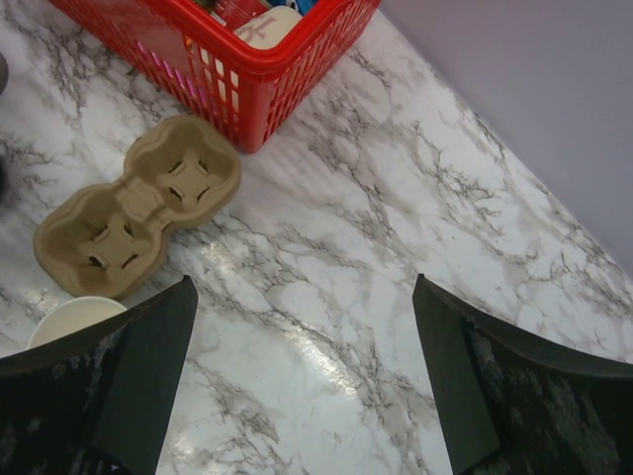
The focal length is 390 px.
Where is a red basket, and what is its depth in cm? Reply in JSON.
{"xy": [242, 99], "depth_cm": 33.8}
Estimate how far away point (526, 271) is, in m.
0.530
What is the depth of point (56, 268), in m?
0.366
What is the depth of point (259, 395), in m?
0.436
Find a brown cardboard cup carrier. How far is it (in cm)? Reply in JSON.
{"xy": [100, 244], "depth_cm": 41.4}
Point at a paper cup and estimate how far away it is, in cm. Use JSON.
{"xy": [82, 312], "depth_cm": 32.8}
